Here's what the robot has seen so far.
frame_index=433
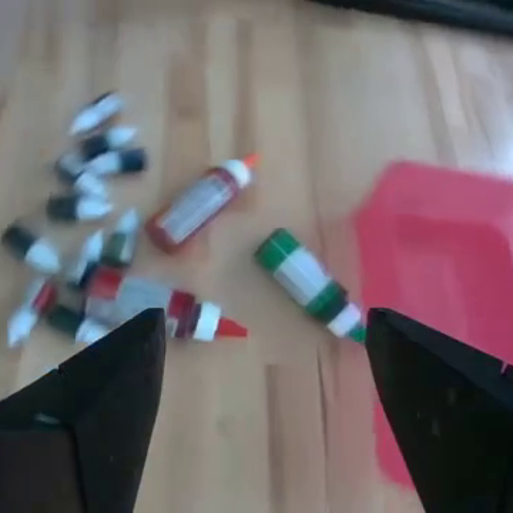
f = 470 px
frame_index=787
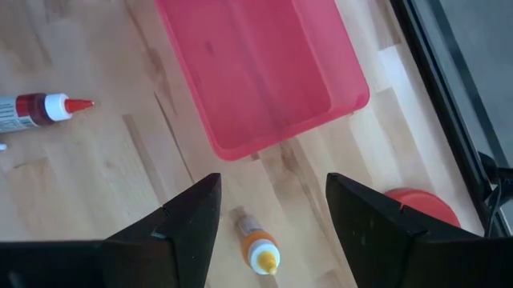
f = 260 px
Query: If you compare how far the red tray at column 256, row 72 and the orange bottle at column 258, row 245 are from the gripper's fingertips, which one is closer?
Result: orange bottle
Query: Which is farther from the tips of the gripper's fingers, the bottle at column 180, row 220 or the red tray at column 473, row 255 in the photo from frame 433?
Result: red tray
